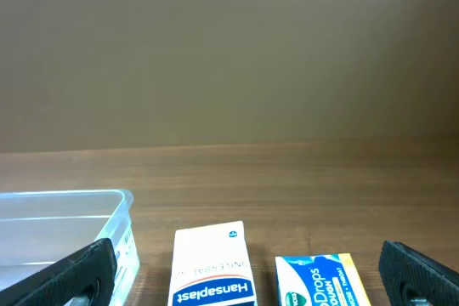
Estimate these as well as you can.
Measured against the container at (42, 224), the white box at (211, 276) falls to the right in the image.
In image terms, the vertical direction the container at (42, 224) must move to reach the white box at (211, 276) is down.
